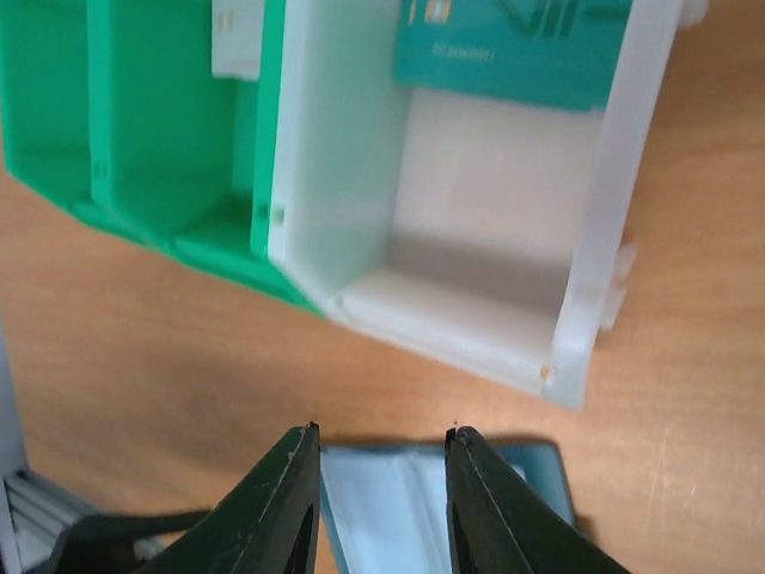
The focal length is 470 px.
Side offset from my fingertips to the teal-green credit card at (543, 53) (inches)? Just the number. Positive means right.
2
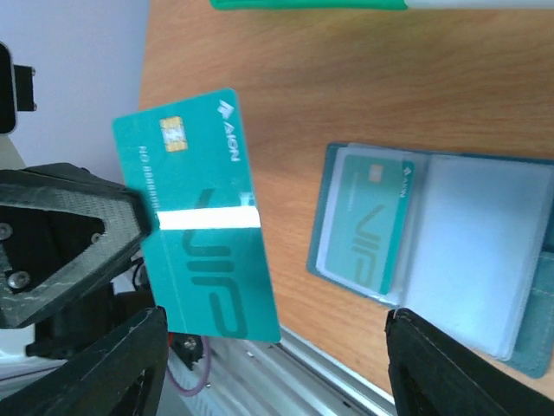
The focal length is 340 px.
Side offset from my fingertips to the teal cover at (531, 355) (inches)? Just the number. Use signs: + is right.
5
